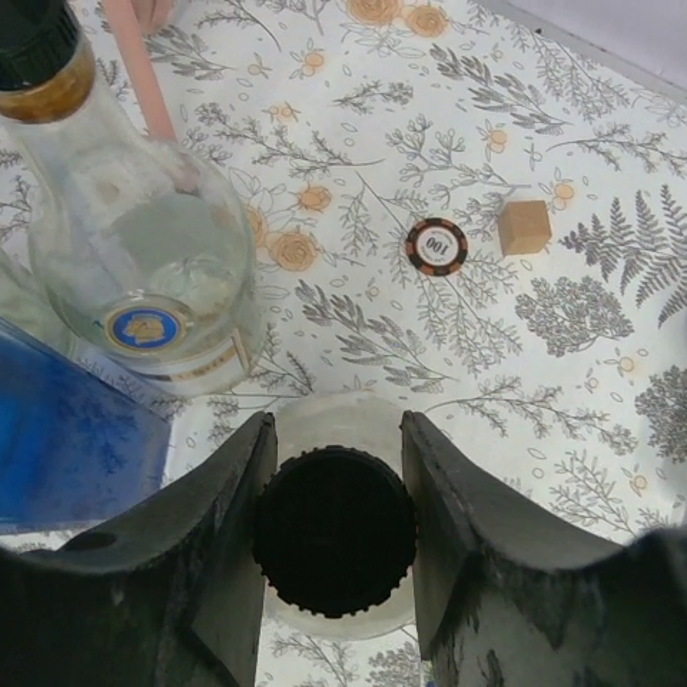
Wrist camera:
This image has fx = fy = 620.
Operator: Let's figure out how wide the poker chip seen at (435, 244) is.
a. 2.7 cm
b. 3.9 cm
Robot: b.
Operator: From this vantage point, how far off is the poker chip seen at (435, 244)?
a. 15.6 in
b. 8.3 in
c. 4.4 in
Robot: a.
